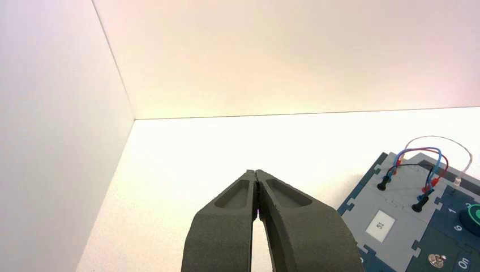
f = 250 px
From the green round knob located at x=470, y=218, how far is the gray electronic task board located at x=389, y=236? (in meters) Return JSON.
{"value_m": 0.118}
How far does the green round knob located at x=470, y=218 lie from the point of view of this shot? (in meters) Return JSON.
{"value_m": 0.354}
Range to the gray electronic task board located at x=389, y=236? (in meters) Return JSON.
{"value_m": 0.357}
